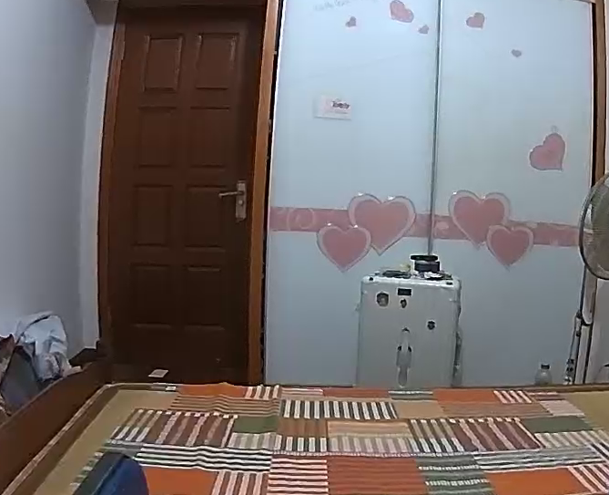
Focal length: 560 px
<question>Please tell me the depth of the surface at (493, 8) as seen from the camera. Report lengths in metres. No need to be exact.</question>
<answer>2.3</answer>
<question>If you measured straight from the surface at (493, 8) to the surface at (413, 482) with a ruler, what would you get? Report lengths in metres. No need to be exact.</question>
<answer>2.1</answer>
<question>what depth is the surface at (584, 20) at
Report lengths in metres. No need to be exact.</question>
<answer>2.3</answer>
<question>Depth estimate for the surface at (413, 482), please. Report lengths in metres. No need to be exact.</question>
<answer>0.9</answer>
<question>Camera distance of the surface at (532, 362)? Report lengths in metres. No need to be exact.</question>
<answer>2.3</answer>
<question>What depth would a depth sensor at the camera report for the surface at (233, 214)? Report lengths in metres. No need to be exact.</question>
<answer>2.9</answer>
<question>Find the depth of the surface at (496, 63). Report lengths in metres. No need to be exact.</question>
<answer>2.3</answer>
